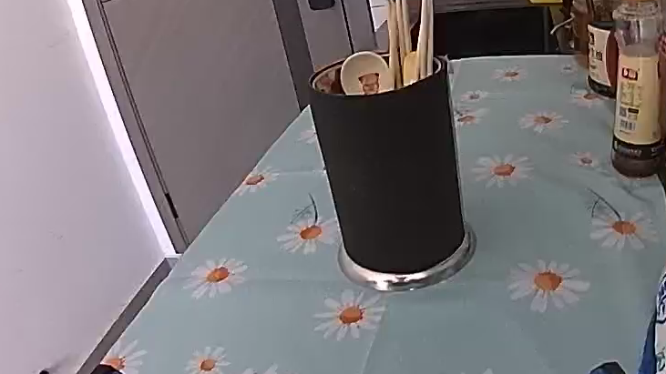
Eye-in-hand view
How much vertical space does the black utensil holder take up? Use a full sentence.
The black utensil holder rises 150 mm from the work surface.
